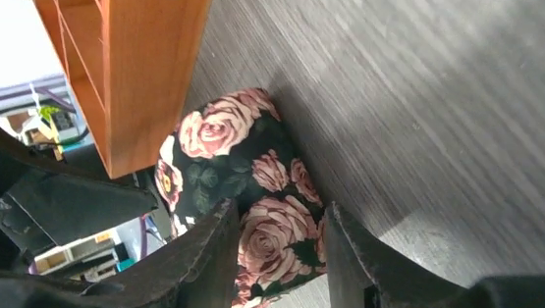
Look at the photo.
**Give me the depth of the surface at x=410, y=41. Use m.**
0.115 meters

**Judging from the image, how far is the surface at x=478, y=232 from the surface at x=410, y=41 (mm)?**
56 millimeters

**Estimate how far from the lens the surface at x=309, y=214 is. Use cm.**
15.7 centimeters

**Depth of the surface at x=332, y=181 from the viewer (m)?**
0.168 meters

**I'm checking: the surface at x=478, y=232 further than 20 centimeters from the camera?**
no

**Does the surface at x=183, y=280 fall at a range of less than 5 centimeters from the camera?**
no

